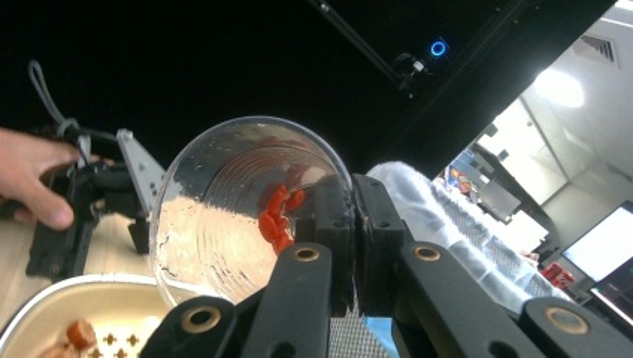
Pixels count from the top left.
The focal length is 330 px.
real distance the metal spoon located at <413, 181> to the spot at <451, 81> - Can't see any metal spoon.
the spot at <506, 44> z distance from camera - 1.147 m.
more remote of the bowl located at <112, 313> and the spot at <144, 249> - The spot at <144, 249>.
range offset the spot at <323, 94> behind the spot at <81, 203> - 0.944 m.
